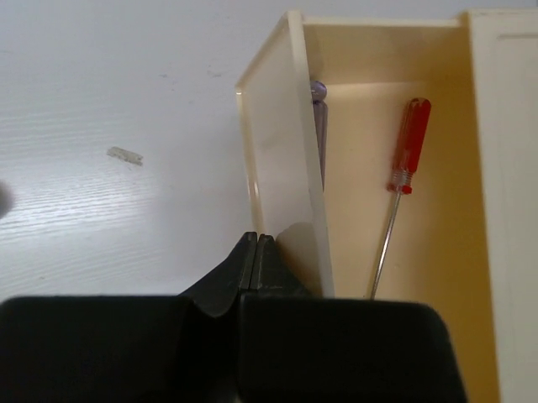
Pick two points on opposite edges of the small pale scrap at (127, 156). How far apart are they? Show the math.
Physical size ≈ 3.0 cm
Endpoints: (108, 149), (141, 161)
Size in pixels = √((141 - 108)² + (161 - 149)²) = 35 px
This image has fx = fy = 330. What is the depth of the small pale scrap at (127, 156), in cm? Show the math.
Distance = focal length · physical size / size in pixels = 330 · 3.0 / 35 = 28.3 cm
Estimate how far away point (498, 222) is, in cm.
12.2
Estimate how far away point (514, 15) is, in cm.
11.5
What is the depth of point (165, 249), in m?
0.314
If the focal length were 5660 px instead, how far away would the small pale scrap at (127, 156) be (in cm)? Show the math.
Distance = focal length · physical size / size in pixels = 5660 · 3.0 / 35 = 485.1 cm
